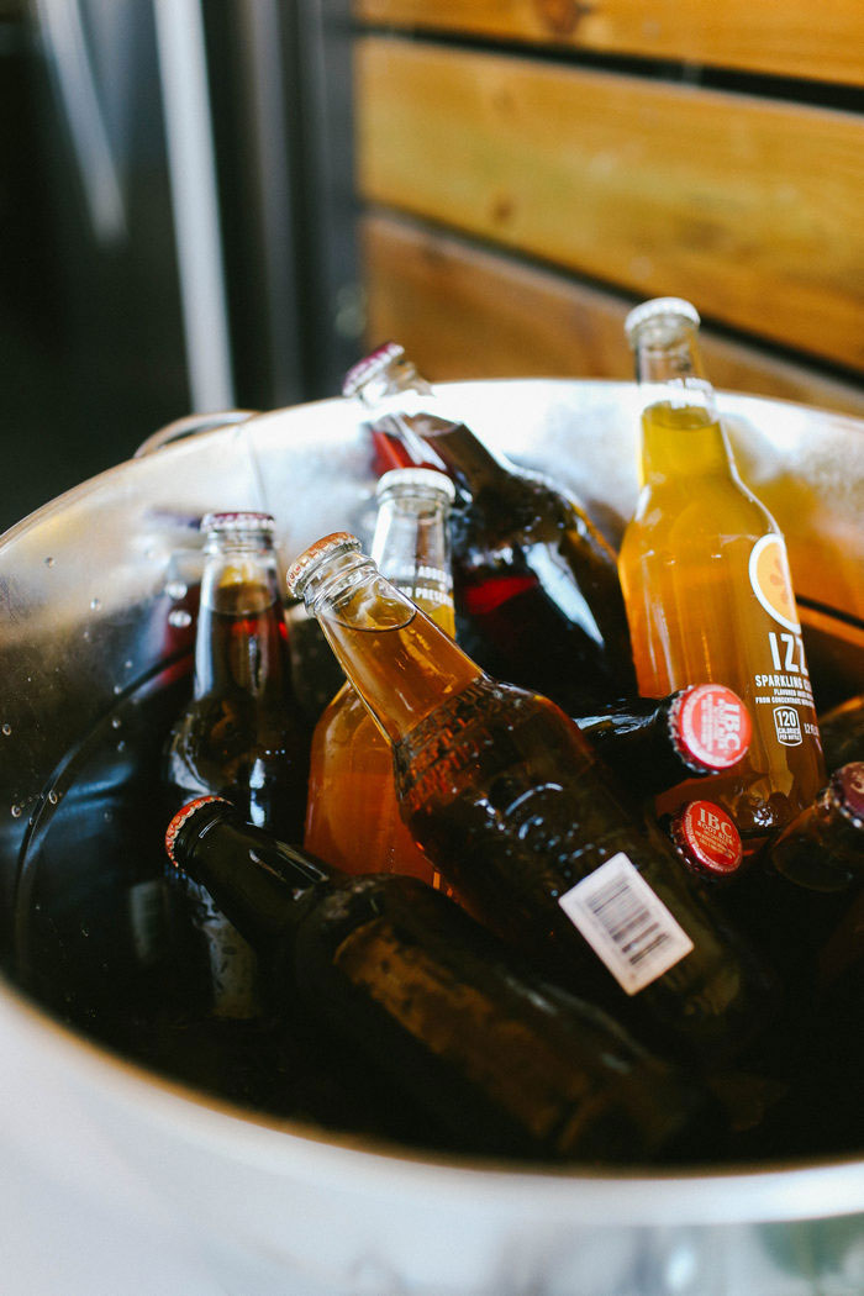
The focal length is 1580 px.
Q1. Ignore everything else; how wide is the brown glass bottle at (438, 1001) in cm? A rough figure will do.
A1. ~5 centimeters.

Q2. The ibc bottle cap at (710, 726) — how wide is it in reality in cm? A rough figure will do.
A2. ~3 centimeters.

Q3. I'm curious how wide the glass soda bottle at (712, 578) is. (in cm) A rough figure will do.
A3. ~7 centimeters.

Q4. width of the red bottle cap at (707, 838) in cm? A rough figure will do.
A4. ~3 centimeters.

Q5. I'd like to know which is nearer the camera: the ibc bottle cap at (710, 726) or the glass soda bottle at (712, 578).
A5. The ibc bottle cap.

